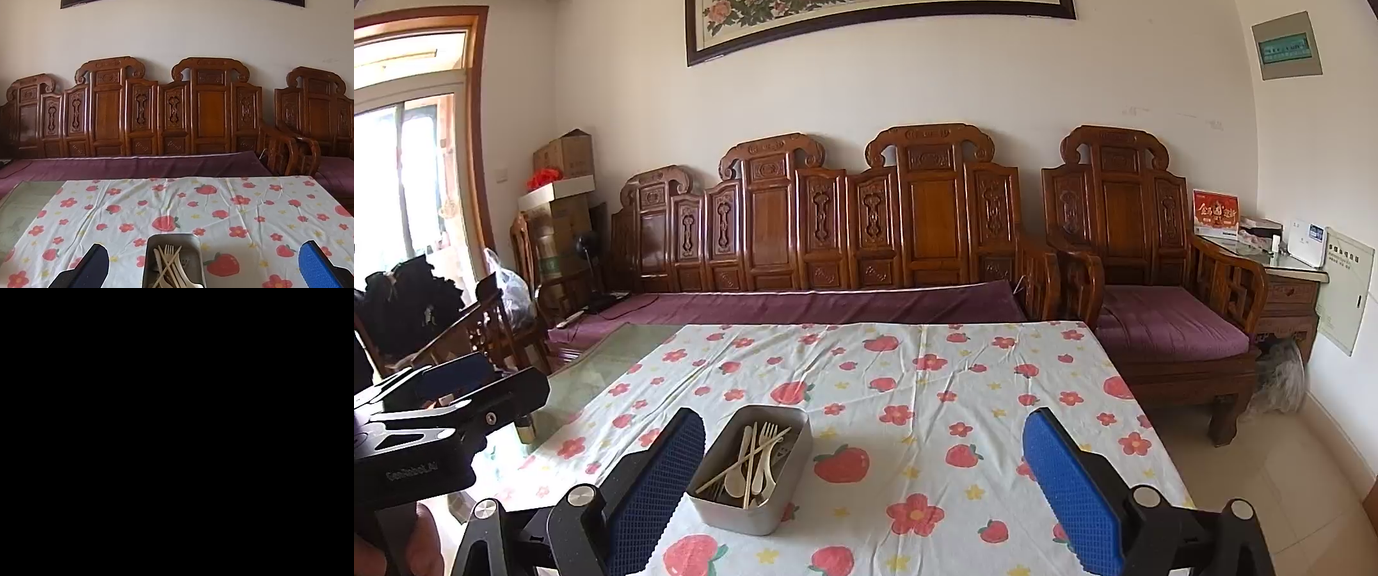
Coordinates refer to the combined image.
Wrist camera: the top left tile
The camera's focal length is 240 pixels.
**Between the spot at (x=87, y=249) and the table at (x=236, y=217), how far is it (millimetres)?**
Roughly 440 mm in a straight line.

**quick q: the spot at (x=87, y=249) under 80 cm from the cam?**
Yes

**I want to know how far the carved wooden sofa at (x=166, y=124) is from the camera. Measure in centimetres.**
Somewhere near 156.9 cm.

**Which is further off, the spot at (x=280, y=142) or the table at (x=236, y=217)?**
That would be the spot at (x=280, y=142).

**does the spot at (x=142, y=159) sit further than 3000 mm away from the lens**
No

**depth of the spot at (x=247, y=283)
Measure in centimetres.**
About 42.6 cm from the camera.

